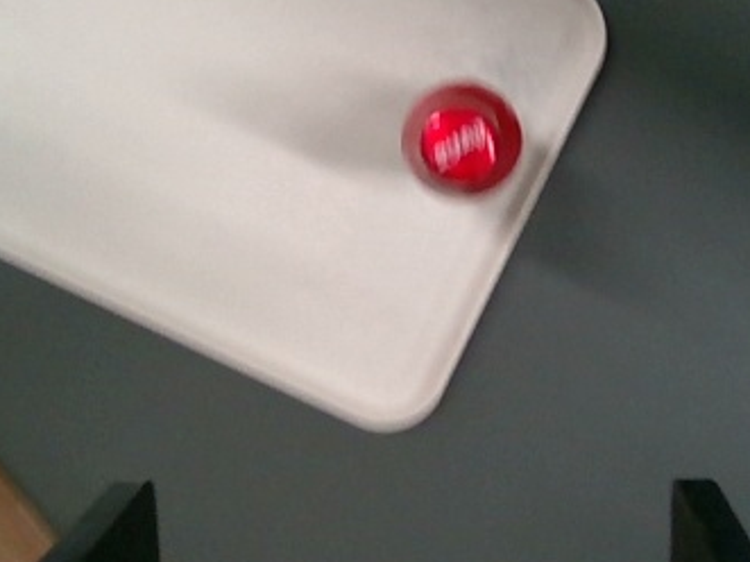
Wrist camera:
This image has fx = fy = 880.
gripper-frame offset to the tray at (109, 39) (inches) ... left 7, up 4, forward 13
